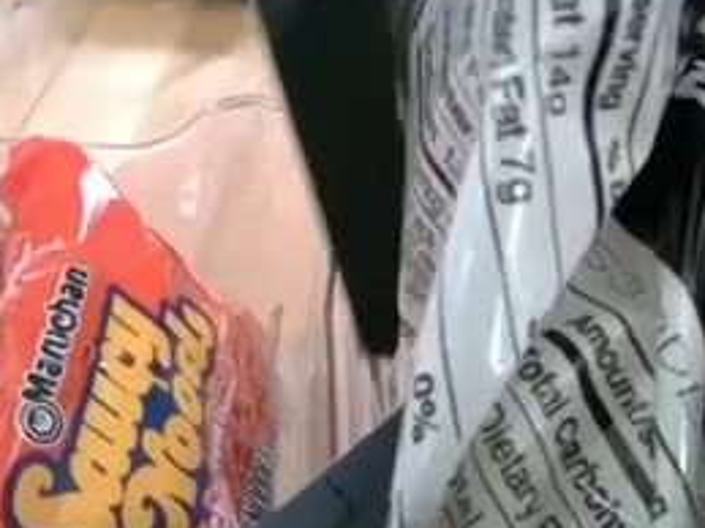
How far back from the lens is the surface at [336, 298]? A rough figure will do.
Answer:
about 0.37 m
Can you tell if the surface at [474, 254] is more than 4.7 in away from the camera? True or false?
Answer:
false
